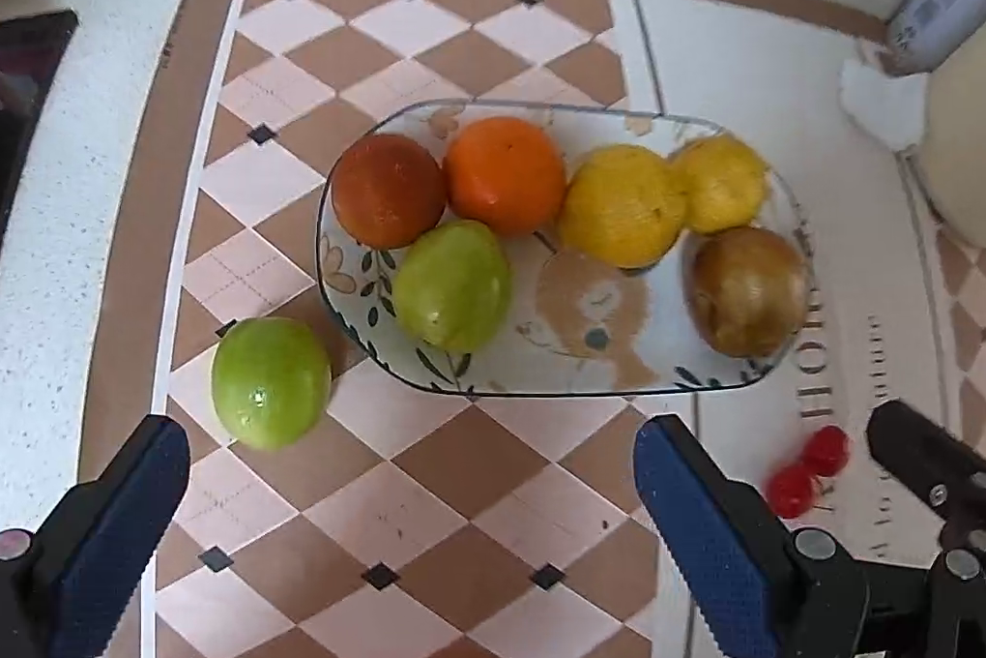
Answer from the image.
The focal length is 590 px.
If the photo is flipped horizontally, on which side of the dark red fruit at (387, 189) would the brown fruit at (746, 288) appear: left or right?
left
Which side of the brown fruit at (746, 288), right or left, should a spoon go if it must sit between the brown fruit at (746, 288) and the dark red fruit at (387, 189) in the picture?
left
